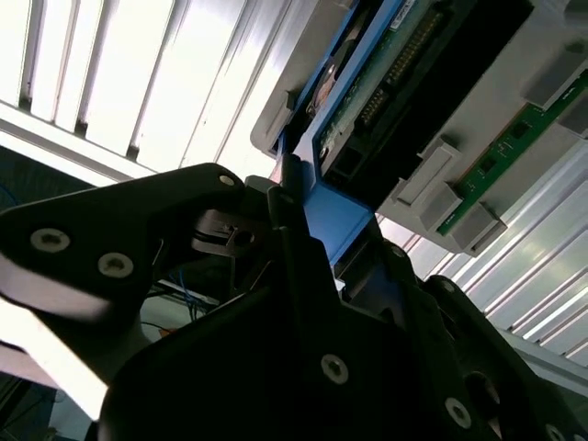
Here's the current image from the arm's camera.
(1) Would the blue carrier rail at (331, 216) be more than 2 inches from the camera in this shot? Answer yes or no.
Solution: Yes.
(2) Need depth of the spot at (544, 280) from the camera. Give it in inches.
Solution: Roughly 13.2 inches.
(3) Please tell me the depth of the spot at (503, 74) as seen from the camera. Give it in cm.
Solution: I'd estimate 23.5 centimeters.
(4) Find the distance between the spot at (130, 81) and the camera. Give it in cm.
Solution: 25.1 centimeters or so.
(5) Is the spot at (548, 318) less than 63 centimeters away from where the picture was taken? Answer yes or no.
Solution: Yes.
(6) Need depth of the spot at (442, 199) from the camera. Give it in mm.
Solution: I'd say 275 millimeters.
